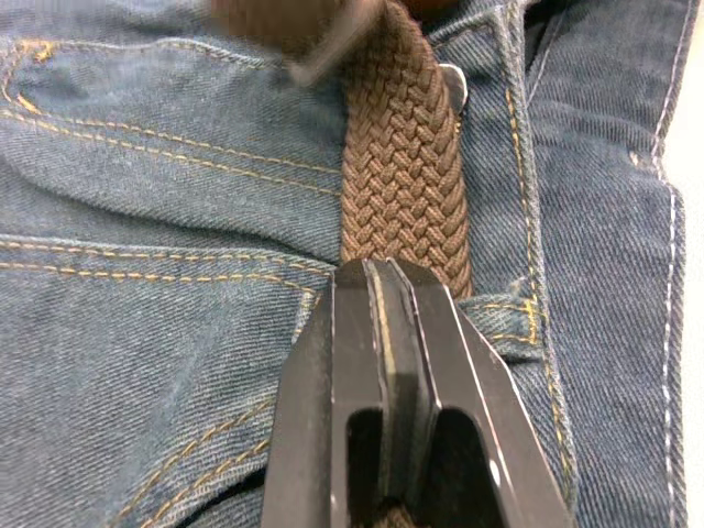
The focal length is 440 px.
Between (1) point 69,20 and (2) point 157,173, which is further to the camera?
(1) point 69,20

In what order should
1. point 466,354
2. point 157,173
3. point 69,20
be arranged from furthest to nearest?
1. point 69,20
2. point 157,173
3. point 466,354

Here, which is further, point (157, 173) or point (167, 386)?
point (157, 173)

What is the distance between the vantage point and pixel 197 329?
9.3 cm

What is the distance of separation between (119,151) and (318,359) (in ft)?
0.29

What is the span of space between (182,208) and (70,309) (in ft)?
0.11

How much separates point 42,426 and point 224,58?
0.10m

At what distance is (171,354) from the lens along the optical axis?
91 mm

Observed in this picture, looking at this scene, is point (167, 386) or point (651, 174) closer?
point (167, 386)

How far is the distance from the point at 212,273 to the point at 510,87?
0.269 ft

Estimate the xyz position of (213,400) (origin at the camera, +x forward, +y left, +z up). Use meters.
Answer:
(0.083, 0.026, -0.026)

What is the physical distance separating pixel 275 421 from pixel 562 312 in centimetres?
6.9

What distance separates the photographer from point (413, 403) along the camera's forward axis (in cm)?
5.9

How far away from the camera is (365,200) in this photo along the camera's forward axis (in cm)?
9.6

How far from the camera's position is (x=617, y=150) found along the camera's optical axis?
12.0 centimetres

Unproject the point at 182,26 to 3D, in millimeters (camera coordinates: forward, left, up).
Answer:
(140, 55, 76)

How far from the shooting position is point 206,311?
0.311ft

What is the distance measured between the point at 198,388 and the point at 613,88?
0.15 m

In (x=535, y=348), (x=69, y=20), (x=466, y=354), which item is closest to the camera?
(x=466, y=354)

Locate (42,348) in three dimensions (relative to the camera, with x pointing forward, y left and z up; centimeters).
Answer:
(9.3, 6.7, -1.9)

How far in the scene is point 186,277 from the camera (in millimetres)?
99

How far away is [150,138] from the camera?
0.375 feet

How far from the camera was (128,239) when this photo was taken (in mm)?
104
